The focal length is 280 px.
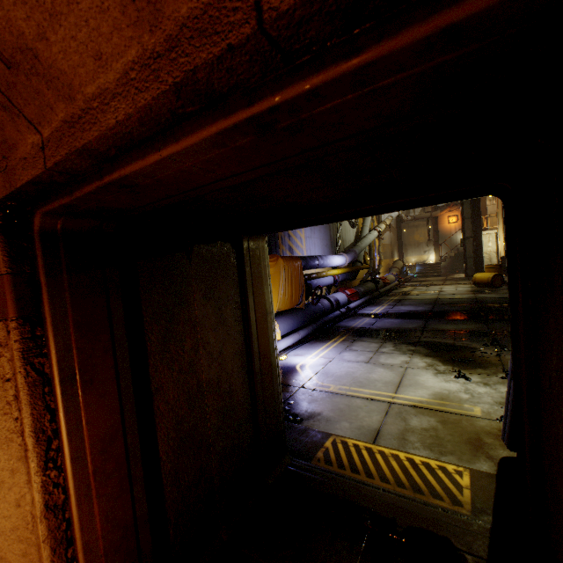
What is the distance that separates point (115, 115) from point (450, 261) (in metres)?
32.3

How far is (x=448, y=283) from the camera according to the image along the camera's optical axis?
18688mm

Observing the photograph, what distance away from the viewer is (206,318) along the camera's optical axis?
216cm

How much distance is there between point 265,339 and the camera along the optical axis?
2.70 m

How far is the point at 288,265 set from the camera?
8.20 metres

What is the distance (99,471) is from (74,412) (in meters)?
0.36

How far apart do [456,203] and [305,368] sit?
2859 centimetres

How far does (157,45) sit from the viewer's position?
22.7 inches

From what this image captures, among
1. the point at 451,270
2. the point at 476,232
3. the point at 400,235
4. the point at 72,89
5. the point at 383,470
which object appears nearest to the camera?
the point at 72,89

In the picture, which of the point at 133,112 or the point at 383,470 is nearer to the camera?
the point at 133,112

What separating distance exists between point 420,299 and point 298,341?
27.4ft

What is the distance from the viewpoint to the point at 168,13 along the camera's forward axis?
539 millimetres

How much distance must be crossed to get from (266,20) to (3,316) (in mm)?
1581

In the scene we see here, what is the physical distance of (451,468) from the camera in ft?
8.92

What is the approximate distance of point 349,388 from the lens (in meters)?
4.70

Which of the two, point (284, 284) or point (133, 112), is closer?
point (133, 112)

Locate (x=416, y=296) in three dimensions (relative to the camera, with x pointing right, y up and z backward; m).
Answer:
(6.94, -0.75, -14.47)

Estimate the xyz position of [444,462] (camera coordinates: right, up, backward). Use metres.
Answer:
(1.63, -1.81, -2.82)

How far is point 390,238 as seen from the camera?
27062 mm

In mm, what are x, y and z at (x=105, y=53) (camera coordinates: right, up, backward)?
(-398, 516, -636)

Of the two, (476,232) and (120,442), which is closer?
(120,442)

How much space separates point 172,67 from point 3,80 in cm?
62

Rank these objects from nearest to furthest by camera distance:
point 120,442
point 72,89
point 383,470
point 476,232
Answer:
point 72,89
point 120,442
point 383,470
point 476,232
